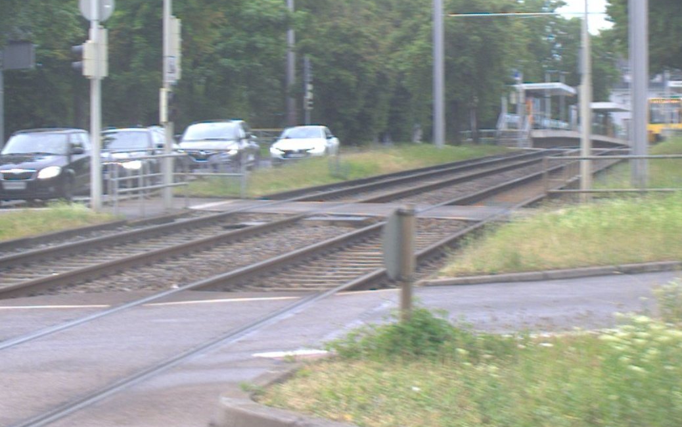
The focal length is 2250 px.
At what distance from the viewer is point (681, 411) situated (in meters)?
9.92

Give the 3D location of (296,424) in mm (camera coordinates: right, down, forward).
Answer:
(-205, 969, 10441)

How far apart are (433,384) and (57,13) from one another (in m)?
46.9

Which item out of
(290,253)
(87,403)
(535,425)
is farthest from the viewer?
(290,253)

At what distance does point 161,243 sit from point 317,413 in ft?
71.3

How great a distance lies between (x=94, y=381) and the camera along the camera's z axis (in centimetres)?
1399

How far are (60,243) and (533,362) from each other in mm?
18319

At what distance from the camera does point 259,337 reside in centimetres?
1709

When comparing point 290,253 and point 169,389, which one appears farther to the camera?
point 290,253

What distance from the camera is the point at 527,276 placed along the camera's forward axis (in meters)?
21.6

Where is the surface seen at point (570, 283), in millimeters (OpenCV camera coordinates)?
(2191, 664, 21627)

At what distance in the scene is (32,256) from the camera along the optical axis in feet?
94.1

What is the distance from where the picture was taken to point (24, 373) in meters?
14.4

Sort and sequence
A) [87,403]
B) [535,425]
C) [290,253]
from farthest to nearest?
1. [290,253]
2. [87,403]
3. [535,425]

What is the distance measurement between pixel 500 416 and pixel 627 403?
1.88 feet

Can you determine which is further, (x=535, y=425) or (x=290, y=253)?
(x=290, y=253)

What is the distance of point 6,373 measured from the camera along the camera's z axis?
47.8 ft

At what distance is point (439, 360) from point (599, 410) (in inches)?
100

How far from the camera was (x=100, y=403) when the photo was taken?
12.8 m

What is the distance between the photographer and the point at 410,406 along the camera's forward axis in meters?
11.0

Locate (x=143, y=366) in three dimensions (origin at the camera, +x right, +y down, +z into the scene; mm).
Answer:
(-1303, 1002, 14861)

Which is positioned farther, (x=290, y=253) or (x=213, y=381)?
(x=290, y=253)

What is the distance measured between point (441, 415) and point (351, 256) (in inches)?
718
